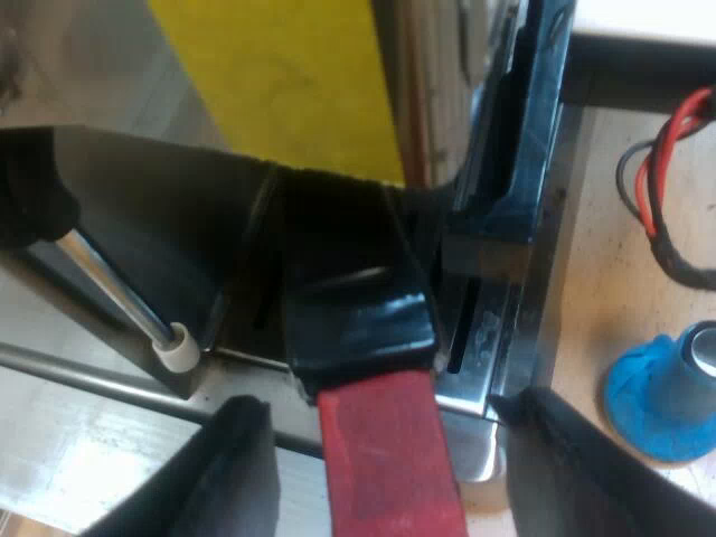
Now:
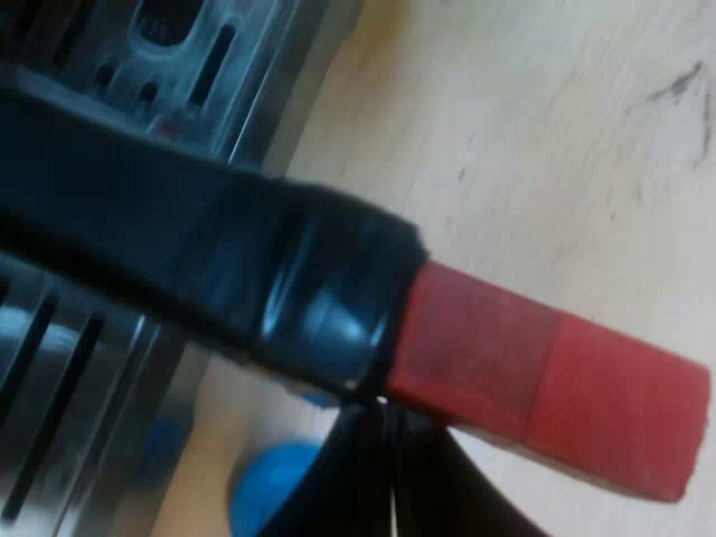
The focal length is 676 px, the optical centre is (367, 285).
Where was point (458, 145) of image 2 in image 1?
out of view
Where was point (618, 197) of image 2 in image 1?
out of view
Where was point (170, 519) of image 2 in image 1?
hidden
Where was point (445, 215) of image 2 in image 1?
out of view
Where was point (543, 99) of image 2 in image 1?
out of view
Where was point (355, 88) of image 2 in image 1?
hidden
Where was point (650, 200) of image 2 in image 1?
out of view
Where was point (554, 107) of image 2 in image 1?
out of view
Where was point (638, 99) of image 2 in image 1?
out of view
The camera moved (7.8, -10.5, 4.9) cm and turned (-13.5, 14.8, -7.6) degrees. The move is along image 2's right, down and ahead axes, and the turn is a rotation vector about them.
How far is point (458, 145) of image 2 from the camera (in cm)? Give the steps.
Same point in image 1: out of view, so can't triangulate
Depth by eye ≈ 31.4 cm
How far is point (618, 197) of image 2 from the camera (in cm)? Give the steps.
Same point in image 1: out of view, so can't triangulate
Depth by eye ≈ 32.3 cm
